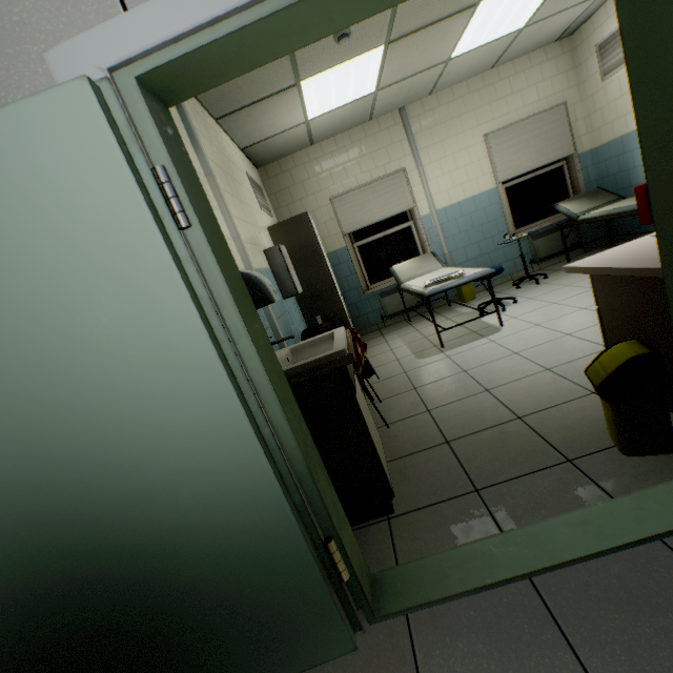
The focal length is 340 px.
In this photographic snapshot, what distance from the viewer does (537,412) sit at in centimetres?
223

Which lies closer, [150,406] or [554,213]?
[150,406]

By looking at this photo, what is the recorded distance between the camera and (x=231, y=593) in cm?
117

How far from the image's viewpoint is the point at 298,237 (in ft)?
14.3

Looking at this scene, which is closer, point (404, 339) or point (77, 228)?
point (77, 228)

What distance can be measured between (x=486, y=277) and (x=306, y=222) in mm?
2288

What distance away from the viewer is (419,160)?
5543 mm

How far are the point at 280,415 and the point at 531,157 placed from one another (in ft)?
21.0

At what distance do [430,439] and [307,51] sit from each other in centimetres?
360

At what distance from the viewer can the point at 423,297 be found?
388 centimetres

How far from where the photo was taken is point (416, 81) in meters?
4.67

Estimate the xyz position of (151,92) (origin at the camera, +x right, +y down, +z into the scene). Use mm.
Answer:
(-567, -751, 1034)

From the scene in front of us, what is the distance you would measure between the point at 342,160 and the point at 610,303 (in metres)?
4.83

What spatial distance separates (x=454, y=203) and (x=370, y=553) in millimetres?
5571

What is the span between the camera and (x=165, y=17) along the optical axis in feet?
2.95

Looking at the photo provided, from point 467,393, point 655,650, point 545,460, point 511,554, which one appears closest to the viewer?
point 655,650

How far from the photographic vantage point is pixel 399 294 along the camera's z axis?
5.94 meters

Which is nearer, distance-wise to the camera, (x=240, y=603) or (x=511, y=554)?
(x=240, y=603)

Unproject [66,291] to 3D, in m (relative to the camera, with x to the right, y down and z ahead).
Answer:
(-0.76, -0.13, 0.95)

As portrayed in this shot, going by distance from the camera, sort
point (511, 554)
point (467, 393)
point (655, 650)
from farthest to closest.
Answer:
1. point (467, 393)
2. point (511, 554)
3. point (655, 650)

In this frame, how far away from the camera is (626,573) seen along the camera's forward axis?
1.20m

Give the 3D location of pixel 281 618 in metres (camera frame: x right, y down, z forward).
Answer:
(-0.20, 1.01, 1.21)

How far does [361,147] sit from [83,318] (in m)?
5.63
